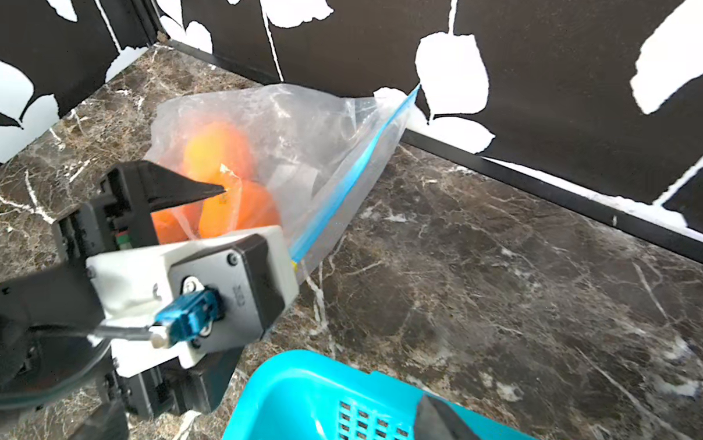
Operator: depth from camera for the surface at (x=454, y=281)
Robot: 14.6 inches
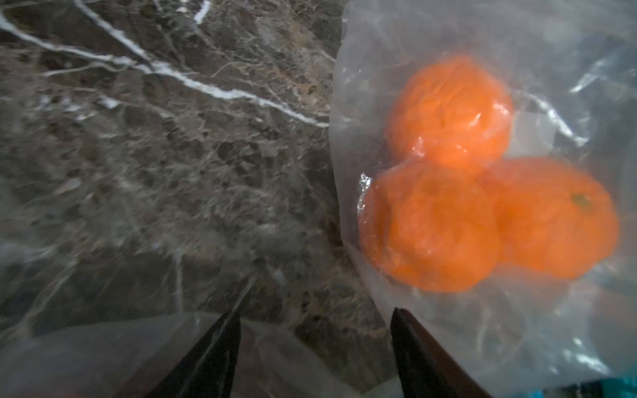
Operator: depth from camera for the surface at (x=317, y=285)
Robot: 5.7 inches
